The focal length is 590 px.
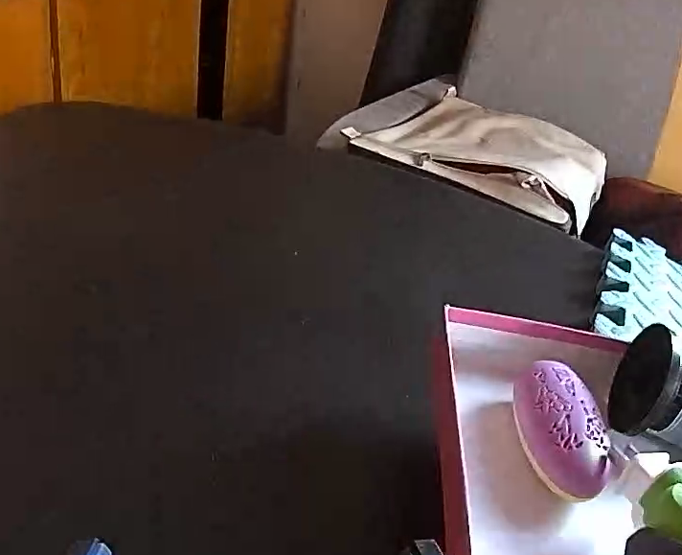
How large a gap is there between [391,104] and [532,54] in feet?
1.09

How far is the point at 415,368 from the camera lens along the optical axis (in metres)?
0.31

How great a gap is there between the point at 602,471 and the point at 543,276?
0.22 m

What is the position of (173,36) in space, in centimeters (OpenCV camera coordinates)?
(-29.4, -46.8, 102.3)

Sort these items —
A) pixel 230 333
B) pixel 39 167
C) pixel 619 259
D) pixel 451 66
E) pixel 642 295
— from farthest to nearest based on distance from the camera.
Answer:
pixel 451 66 > pixel 39 167 > pixel 619 259 > pixel 642 295 > pixel 230 333

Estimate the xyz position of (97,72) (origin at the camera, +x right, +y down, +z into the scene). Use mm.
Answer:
(-383, -356, 877)

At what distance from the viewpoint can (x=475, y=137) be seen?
2.462 ft

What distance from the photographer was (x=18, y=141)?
57.0cm

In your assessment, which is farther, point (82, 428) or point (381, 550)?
point (82, 428)

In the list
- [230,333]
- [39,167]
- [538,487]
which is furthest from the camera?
[39,167]

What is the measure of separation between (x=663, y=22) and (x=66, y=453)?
43.25 inches

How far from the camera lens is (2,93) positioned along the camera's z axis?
2.337 ft

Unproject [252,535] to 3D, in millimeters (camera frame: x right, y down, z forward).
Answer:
(-33, 99, 209)

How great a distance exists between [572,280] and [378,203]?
0.551ft

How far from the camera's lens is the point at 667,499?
173 mm

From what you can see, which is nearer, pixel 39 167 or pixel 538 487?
pixel 538 487

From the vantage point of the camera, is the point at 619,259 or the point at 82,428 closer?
the point at 82,428

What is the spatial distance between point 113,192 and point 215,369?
0.807 feet

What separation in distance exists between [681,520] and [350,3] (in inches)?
55.35

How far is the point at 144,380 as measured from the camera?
27.7 centimetres

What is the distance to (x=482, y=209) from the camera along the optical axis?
0.51 metres

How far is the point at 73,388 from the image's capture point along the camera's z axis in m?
0.27

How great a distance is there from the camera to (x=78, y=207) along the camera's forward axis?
1.433 feet
